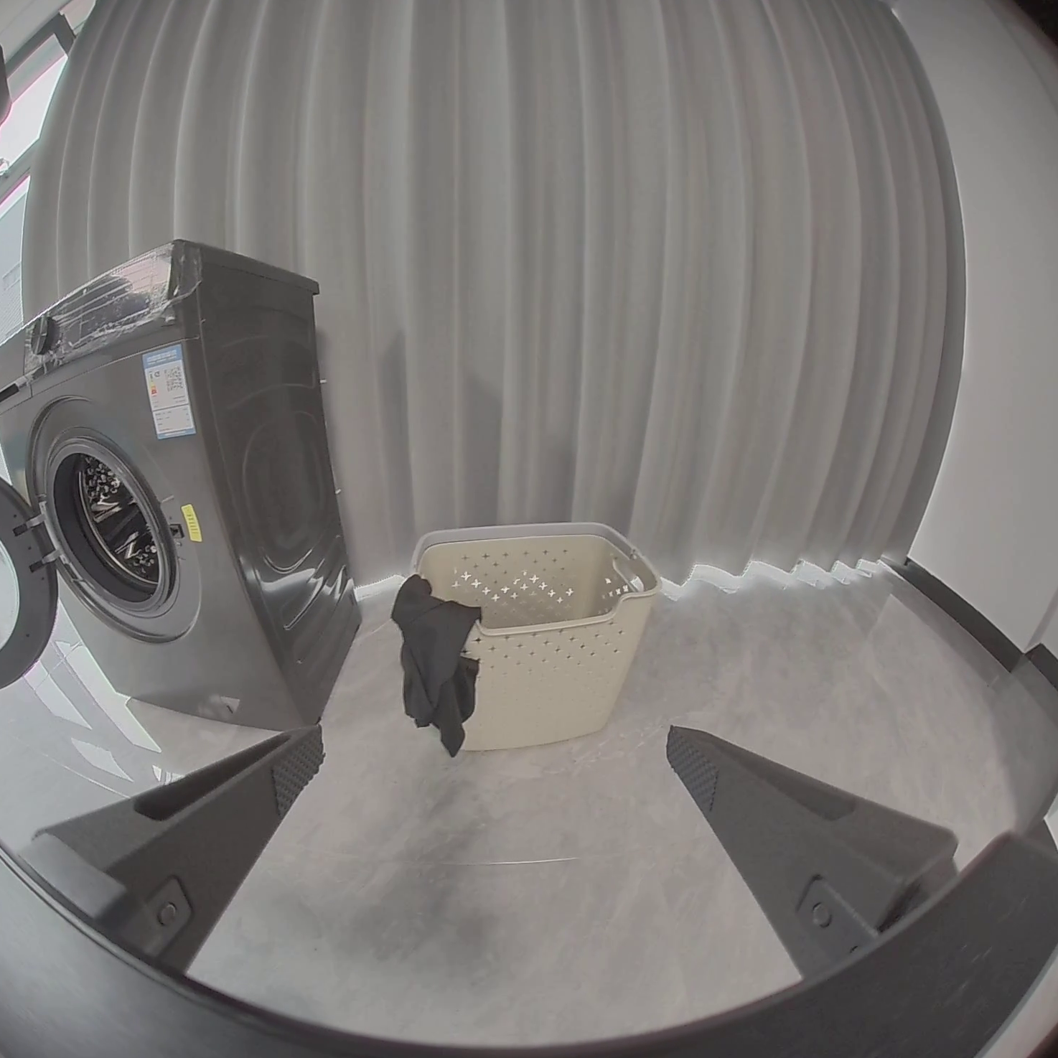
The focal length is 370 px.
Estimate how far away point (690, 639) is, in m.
0.920
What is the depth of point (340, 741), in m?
0.662
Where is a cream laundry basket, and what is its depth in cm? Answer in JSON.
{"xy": [563, 596], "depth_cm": 78.8}
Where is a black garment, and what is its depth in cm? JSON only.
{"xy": [438, 676], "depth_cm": 44.4}
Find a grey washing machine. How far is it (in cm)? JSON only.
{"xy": [161, 423], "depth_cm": 36.5}
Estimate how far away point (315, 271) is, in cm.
70.6
